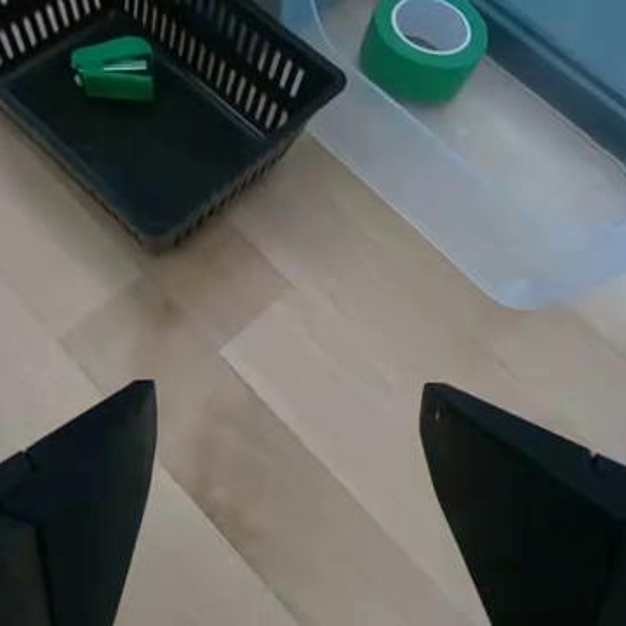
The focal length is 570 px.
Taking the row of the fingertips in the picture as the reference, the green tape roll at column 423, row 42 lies above it.
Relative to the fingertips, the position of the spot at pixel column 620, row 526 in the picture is lower.
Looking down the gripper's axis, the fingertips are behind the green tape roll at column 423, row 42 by 24 centimetres.
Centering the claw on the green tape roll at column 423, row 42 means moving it 9 centimetres right and 8 centimetres up.
